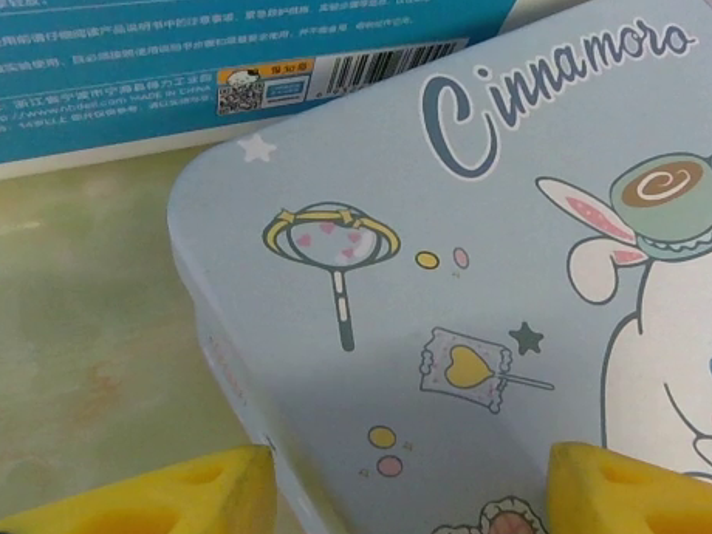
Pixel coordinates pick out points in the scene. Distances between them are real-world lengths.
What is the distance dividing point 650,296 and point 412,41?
9.8 centimetres

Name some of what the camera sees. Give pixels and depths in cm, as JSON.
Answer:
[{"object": "box label", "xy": [215, 0], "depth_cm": 13.0}]

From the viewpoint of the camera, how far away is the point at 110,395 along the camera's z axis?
15.7cm

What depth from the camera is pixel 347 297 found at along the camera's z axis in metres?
0.10

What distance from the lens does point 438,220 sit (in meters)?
0.11

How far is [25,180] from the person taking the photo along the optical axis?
0.575 feet

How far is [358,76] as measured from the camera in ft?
0.57

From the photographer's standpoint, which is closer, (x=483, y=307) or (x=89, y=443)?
(x=483, y=307)

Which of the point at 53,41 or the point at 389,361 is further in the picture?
the point at 53,41

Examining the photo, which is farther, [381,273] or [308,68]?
[308,68]

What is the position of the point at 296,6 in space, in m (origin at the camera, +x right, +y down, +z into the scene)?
(-0.014, -0.060, 0.139)

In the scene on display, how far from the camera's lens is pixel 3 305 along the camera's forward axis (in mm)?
161

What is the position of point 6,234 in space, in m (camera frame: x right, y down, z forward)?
(-0.093, -0.009, 0.169)

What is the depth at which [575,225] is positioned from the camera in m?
0.11

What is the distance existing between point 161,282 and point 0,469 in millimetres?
57

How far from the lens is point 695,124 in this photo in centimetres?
12.6

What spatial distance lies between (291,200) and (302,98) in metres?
0.08
